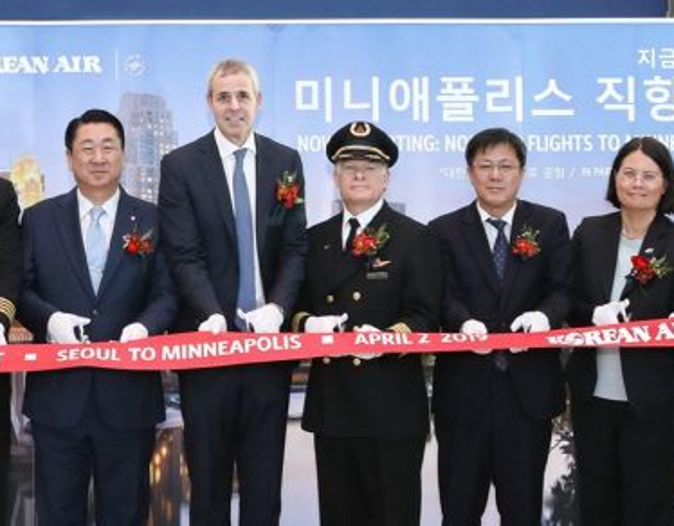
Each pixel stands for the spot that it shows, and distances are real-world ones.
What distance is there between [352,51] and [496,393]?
199 centimetres

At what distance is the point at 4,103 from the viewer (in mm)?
5649

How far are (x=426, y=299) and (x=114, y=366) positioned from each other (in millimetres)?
999

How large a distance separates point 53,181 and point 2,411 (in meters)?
1.56

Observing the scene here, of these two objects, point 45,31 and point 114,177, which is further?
point 45,31

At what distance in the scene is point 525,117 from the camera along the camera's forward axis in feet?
19.0

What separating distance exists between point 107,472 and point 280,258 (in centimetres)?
89

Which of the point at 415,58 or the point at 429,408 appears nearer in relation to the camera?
the point at 429,408

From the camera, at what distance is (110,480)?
14.1ft

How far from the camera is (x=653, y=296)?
4.43 meters

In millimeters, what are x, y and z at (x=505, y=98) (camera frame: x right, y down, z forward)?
(703, -690, 5791)

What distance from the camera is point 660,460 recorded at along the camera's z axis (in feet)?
14.3

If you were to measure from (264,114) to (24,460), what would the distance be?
1.81m

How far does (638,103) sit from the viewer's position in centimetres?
581

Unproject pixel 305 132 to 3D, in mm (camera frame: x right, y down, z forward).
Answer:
(-134, -549, 5749)

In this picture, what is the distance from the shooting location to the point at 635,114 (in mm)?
5803

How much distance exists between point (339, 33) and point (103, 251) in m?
1.84

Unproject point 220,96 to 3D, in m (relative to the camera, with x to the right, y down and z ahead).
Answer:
(-0.37, -0.53, 4.35)

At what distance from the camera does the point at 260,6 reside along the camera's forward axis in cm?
880

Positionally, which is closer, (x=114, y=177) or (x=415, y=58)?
(x=114, y=177)

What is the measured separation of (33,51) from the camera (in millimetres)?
5664
